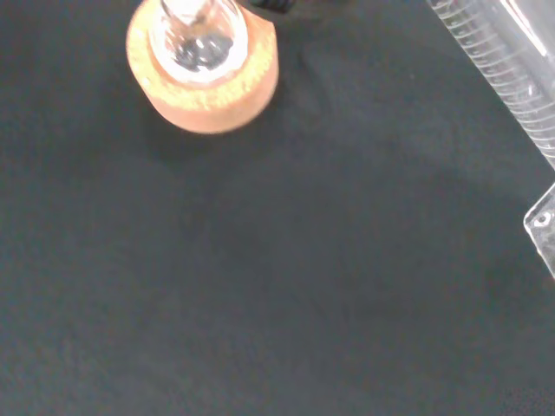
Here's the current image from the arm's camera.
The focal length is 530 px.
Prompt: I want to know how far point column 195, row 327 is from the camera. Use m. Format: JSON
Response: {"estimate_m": 0.277}

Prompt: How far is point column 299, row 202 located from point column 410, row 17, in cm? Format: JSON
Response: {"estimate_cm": 13.1}

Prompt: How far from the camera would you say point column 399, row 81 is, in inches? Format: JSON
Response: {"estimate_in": 12.1}

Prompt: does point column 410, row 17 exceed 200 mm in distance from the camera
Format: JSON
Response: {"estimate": true}

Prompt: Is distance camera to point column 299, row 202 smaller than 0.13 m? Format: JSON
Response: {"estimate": false}

